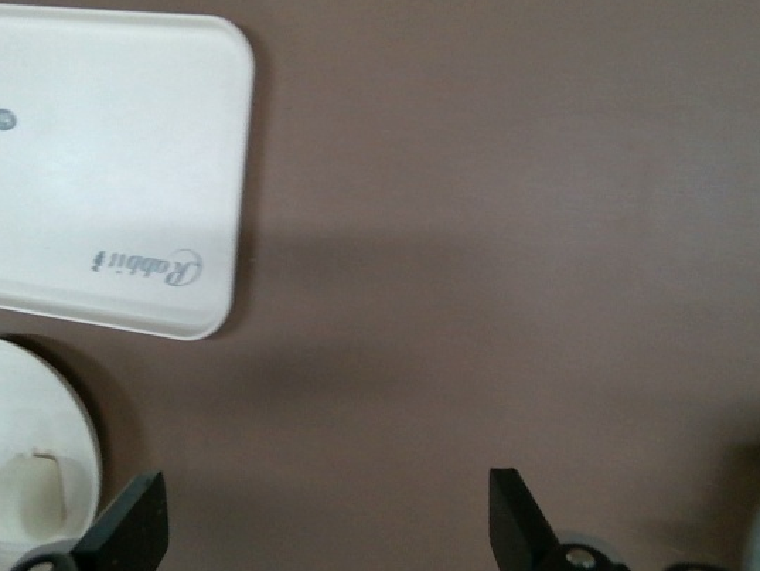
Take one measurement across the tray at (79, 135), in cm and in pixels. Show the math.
True span: about 22.3 cm
Edges: (64, 318), (82, 10)
Apparent span = sqrt((82 - 64)^2 + (318 - 10)^2) = 309 px
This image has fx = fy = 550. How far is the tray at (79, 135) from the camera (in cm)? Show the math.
Depth = focal length * true span / apparent span = 550 * 22.3 / 309 = 39.7 cm
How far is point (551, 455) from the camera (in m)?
0.356
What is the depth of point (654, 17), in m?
0.319
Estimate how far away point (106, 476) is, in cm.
42.5
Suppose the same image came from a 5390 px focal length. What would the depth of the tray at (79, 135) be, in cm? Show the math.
Depth = focal length * true span / apparent span = 5390 * 22.3 / 309 = 389.0 cm
